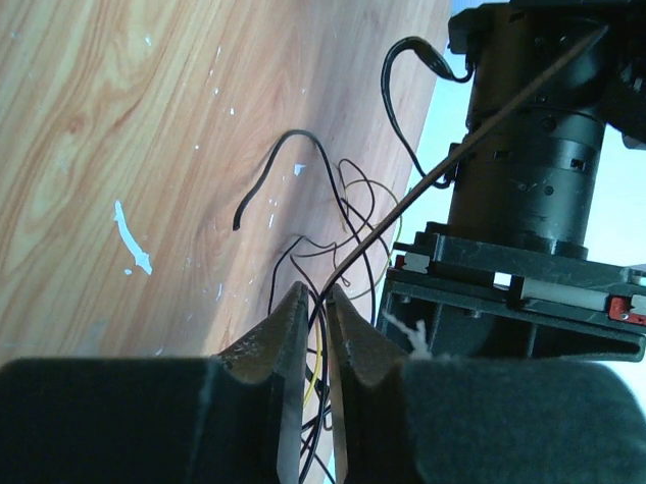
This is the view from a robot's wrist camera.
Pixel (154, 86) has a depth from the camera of 13.1 centimeters.
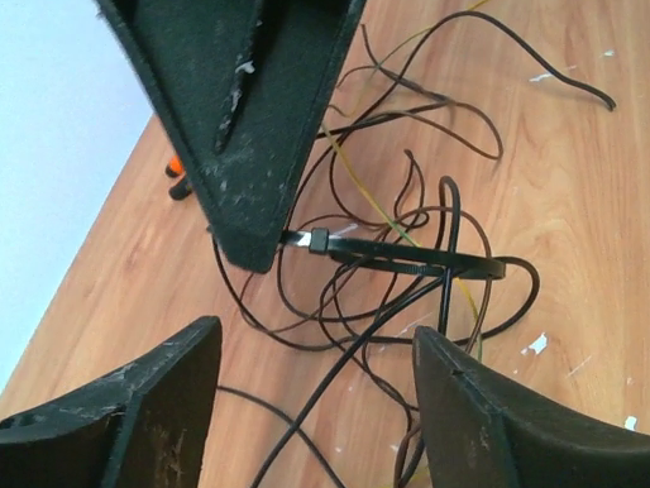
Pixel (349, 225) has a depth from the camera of 30.9 centimeters.
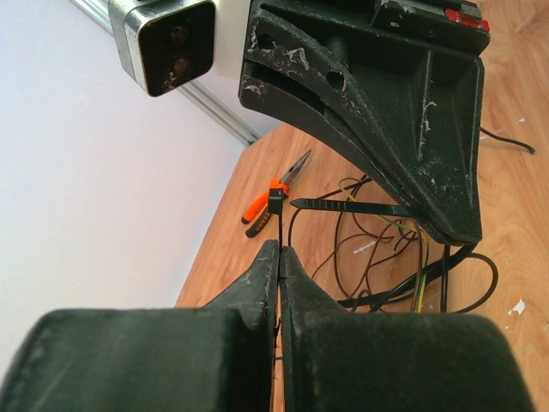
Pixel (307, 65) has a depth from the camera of 13.3 centimeters.
